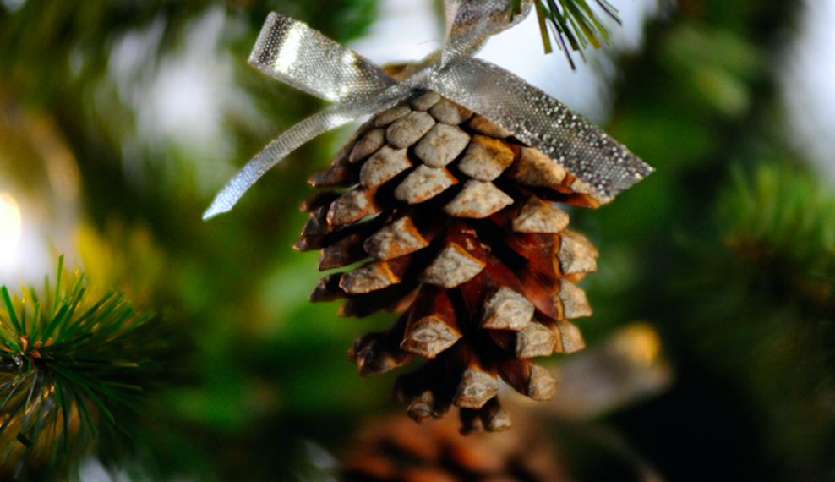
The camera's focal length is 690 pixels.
Query: For the spot at <231, 2> and the pine cone ornament near <447, 210>, whose distance to the camera is larger?
Result: The spot at <231, 2> is the more distant one.
Query: Depth to the ribbon tail near <543, 124>, please. [centimetres] No need to be exact.
Result: Its depth is about 13 centimetres.
Query: Of the ribbon loop near <315, 62> and the spot at <221, 3>, which one is farther from the camera?
Result: The spot at <221, 3>, I'd say.
Query: what's the real distance the ribbon tail near <543, 124> to the ribbon loop near <315, 62>
[centimetres] No need to be exact.
Result: Close to 5 centimetres.
